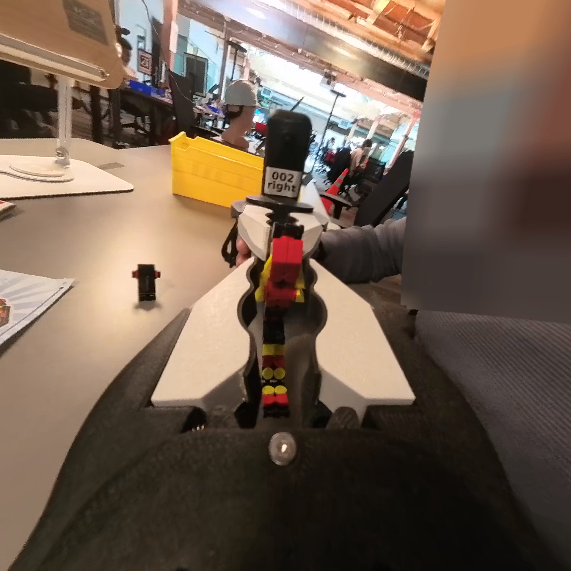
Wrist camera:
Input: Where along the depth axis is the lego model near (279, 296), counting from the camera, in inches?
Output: ~5.4 in.
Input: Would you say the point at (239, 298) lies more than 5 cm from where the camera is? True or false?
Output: True.
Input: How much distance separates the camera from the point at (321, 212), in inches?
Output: ~38.0 in.
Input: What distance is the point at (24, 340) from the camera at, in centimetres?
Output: ~17.5 cm.
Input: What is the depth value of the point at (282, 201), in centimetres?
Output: ~25.1 cm.
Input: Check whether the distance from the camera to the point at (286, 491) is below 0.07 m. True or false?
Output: True.
